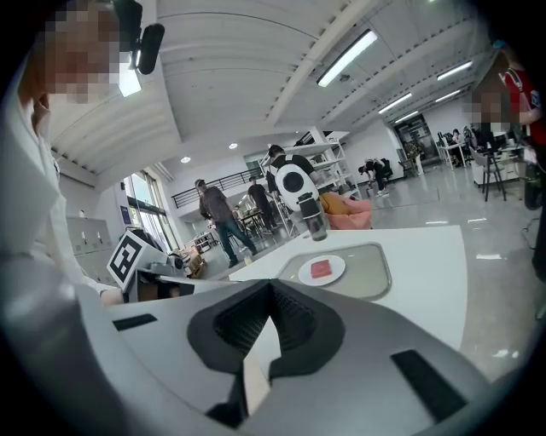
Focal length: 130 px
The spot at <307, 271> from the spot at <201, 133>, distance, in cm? About 280.2 cm.
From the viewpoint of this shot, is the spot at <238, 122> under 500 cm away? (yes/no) Yes.
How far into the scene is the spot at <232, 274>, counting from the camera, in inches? About 26.1 in.
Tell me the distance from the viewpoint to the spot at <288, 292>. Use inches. About 3.2 in.
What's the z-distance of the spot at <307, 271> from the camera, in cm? About 42.2 cm.
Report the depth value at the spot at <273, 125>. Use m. About 2.644 m.
